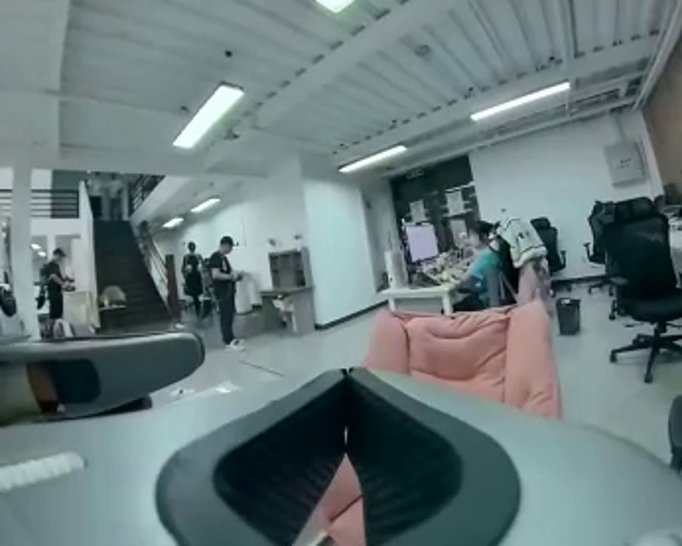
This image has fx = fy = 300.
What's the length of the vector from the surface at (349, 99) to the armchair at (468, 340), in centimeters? Close to 313.5 cm.
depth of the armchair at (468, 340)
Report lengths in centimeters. 100.2 cm or so.
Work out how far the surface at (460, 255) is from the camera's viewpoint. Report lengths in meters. The surface at (460, 255) sits about 3.097 m away.
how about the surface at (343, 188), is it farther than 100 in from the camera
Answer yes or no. yes
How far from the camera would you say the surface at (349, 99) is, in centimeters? 312.9 cm.
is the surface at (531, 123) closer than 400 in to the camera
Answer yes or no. yes
